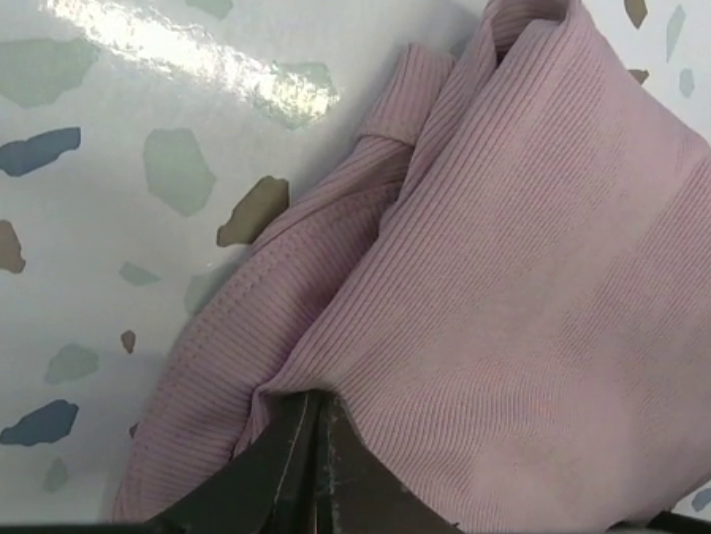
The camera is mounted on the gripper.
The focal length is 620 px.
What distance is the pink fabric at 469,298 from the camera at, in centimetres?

15.0 cm

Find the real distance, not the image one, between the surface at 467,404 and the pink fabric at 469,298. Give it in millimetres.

36 mm

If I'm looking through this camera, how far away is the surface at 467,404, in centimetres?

16.9 cm

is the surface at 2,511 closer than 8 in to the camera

Yep

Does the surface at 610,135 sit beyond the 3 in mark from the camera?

Yep

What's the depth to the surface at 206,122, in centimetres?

13.1 cm

